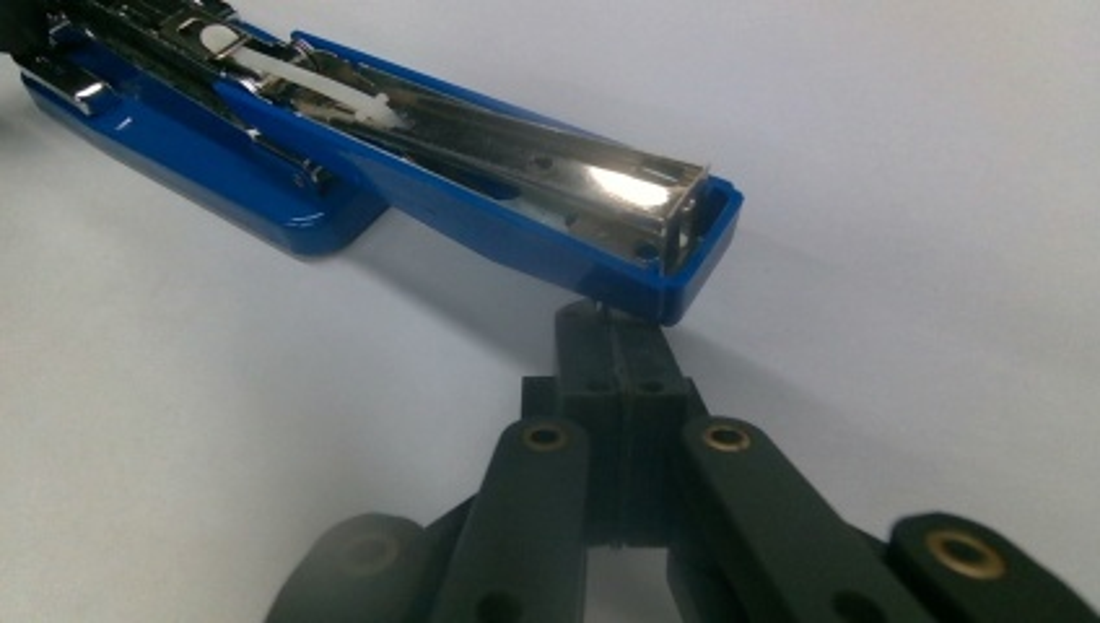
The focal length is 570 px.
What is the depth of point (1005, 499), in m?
0.10
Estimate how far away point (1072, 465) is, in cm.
10.3
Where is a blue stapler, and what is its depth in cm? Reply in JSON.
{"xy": [291, 131], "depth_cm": 11.9}
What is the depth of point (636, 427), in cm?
7.5
